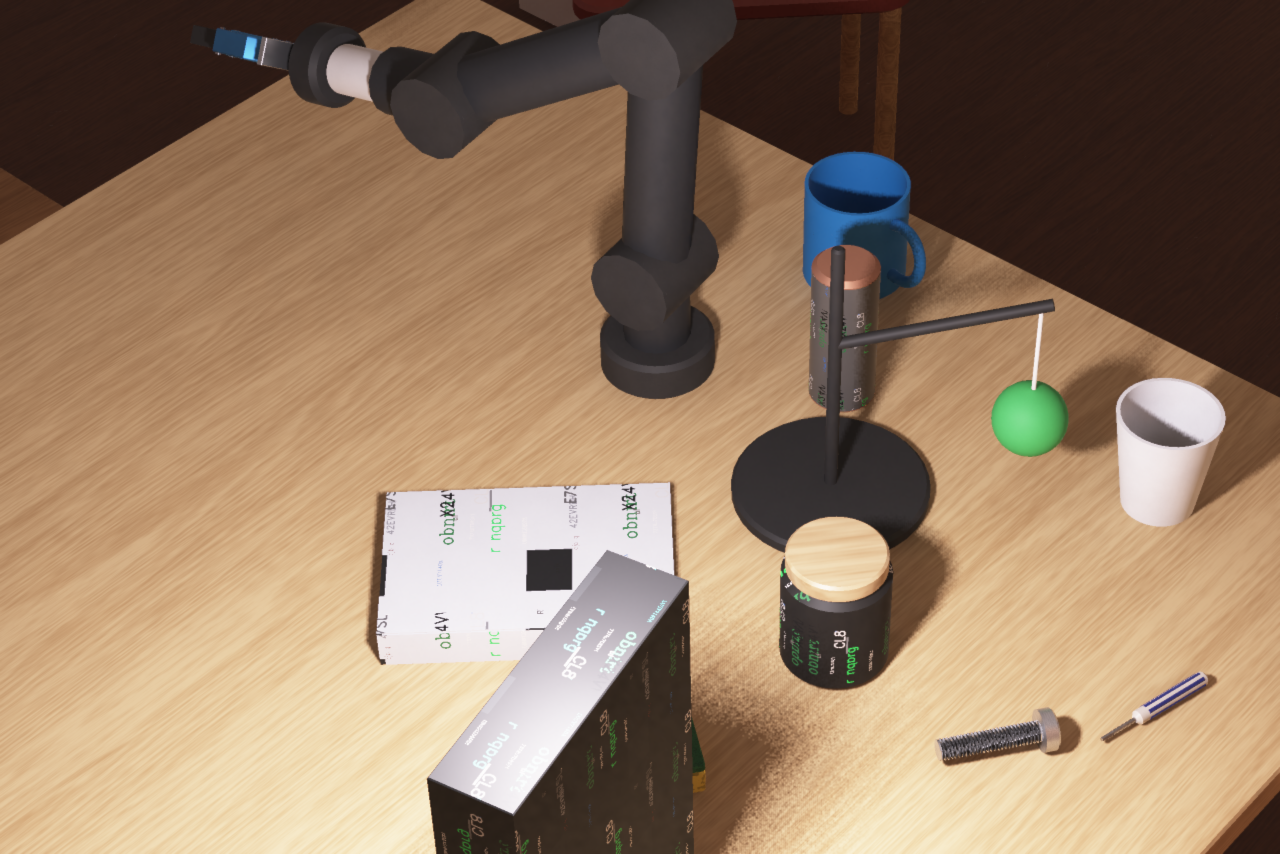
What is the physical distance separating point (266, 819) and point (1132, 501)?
684 mm

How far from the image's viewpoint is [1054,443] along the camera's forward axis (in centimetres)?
188.1

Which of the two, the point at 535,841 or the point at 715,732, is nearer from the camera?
the point at 535,841

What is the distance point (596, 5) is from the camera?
128.65 inches

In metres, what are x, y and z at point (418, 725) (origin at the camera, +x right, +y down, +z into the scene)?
(-0.156, 0.210, 1.802)

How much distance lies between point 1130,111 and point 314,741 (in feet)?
7.797

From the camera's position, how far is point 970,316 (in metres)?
1.833

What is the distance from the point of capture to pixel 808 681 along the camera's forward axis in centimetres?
181.3

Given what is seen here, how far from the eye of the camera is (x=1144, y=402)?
192.5cm

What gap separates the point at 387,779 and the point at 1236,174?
7.561 feet

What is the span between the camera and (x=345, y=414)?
204.7 cm

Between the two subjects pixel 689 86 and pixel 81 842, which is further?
pixel 689 86

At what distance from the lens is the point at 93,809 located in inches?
69.03

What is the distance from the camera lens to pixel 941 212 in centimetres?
368.0

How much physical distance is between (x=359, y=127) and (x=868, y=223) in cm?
52.3

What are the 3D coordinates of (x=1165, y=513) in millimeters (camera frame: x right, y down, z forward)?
(394, 65, 1917)

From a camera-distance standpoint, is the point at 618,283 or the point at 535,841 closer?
the point at 535,841
